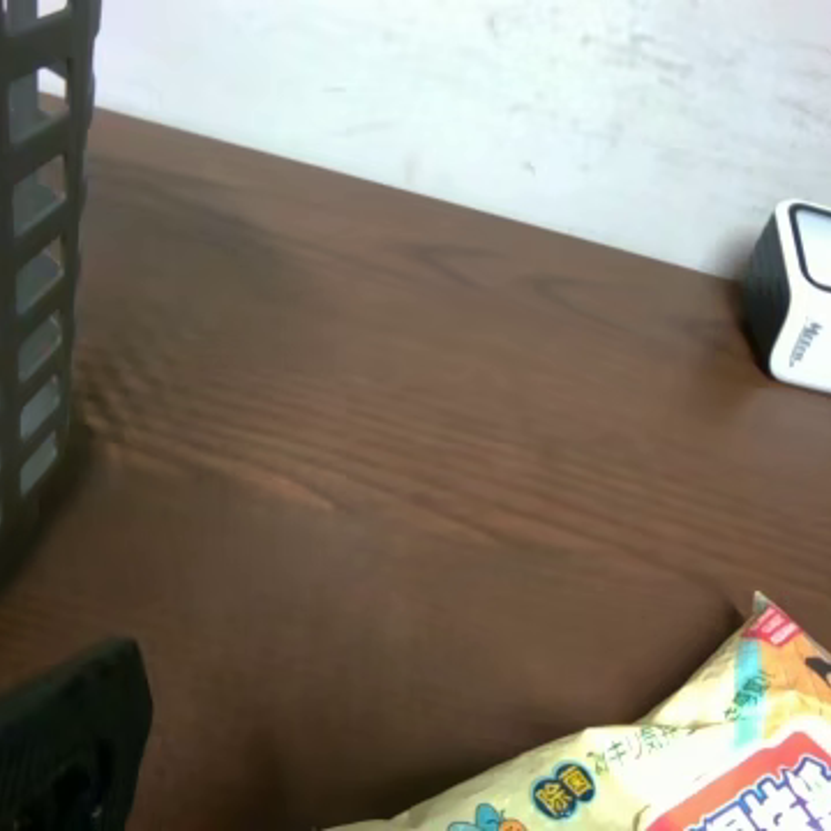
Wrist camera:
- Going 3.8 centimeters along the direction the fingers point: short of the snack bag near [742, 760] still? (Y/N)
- Y
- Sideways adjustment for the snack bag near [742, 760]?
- right: 2.9 inches
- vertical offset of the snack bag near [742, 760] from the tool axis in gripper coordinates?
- down: 4.6 inches
